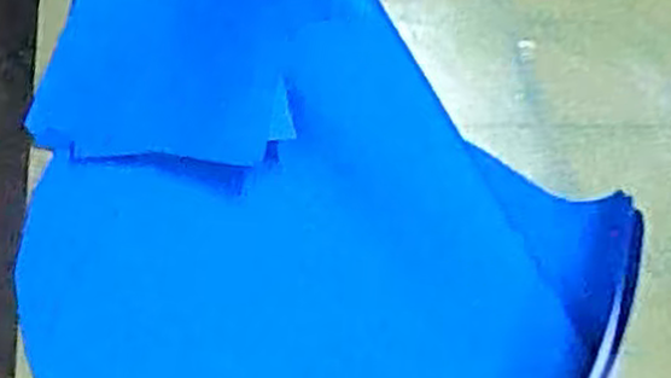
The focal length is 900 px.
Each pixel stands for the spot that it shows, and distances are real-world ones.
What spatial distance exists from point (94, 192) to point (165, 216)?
5.3 cm

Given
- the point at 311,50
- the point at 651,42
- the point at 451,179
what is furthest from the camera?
the point at 651,42

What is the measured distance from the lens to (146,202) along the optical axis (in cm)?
62.0

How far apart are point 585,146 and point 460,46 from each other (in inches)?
4.81

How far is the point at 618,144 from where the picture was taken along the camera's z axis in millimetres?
729

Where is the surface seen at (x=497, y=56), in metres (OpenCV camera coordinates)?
(0.125, -0.107, 0.756)

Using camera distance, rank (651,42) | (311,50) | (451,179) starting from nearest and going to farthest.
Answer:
(451,179) → (311,50) → (651,42)

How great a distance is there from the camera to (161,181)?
2.023 feet

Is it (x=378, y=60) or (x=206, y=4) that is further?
(x=206, y=4)

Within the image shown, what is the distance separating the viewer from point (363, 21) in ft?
2.27

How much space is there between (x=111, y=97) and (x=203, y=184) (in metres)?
0.20

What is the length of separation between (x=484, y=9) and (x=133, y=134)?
31.3cm

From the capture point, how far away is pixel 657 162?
28.58 inches

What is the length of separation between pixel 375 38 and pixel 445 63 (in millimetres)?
91

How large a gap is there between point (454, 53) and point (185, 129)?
0.23 metres

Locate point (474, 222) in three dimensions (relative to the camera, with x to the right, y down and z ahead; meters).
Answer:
(0.085, 0.021, 0.611)

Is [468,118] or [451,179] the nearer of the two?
[451,179]

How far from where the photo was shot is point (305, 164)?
0.67 meters

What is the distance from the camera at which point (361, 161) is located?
2.139 feet

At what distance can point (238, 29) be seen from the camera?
746mm

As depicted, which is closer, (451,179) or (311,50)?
(451,179)

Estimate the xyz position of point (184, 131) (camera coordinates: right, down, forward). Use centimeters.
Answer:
(-12.7, -4.9, 74.6)

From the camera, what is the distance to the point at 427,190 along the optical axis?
628 mm
